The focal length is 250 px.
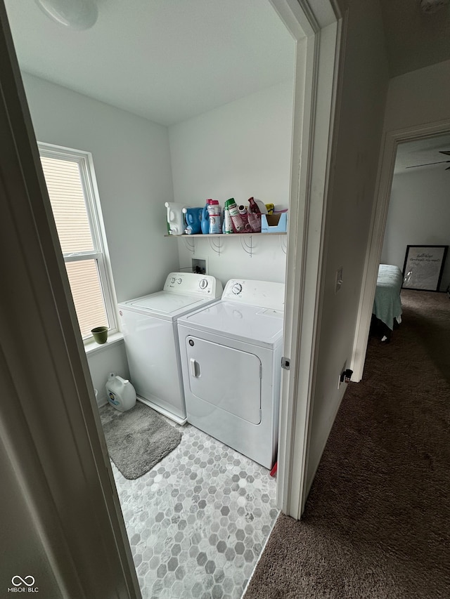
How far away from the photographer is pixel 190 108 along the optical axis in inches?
81.1

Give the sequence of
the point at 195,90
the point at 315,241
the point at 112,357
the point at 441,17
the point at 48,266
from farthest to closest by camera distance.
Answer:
the point at 112,357 > the point at 195,90 > the point at 441,17 > the point at 315,241 > the point at 48,266

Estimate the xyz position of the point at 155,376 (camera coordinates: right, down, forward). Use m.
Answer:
(-0.59, 0.66, 2.11)

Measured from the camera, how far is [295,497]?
1.31 metres

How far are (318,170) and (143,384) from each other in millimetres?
2168

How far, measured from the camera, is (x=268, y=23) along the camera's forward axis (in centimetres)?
125

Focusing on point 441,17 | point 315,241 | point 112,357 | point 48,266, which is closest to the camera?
point 48,266

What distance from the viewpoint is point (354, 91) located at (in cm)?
100

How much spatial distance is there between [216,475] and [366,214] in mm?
2074

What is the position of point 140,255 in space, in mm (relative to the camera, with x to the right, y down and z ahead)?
(-811, -417, 2359)

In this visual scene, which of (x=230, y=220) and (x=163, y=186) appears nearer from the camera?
(x=230, y=220)

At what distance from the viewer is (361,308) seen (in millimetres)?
2291

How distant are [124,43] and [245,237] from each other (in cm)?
139

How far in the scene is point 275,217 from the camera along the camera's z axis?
73.1 inches

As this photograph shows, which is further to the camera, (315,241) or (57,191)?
(57,191)

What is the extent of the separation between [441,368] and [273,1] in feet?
10.6

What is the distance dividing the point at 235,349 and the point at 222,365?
0.17 metres

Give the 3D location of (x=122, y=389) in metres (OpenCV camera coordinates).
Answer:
(-0.90, 0.79, 2.16)

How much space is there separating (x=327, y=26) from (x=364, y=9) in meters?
0.40

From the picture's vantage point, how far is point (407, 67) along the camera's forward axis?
1.64 meters

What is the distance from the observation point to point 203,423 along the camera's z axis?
6.24 ft

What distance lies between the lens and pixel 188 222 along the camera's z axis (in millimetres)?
2256

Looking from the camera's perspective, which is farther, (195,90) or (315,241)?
(195,90)
